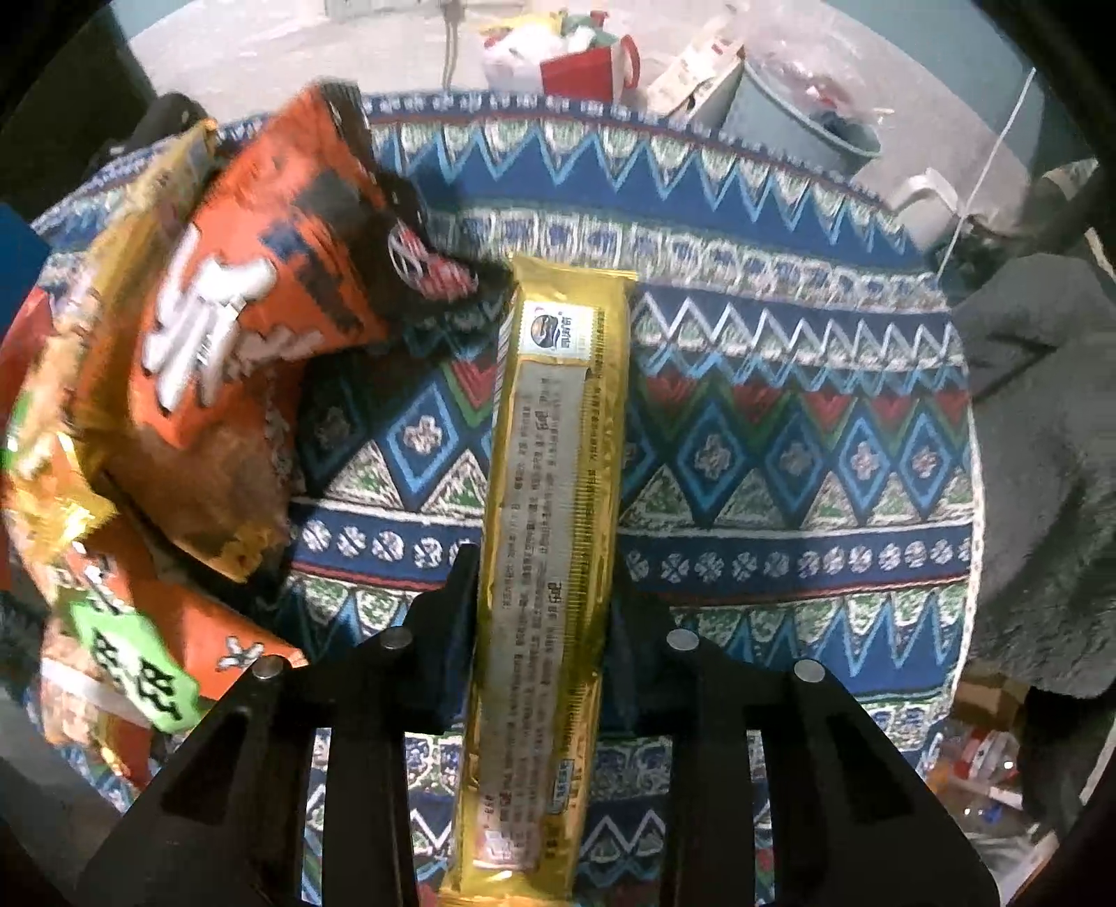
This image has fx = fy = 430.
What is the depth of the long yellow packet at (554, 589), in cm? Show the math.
True size ~ 2.9 cm
Edge pixels: (480, 581), (608, 595)
Apparent size = sqrt((608 - 480)**2 + (595 - 581)**2) = 129 px
Depth = focal length * true size / apparent size = 430 * 2.9 / 129 = 9.7 cm
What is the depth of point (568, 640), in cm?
9.0
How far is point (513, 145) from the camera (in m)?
0.159
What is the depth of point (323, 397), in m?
0.153
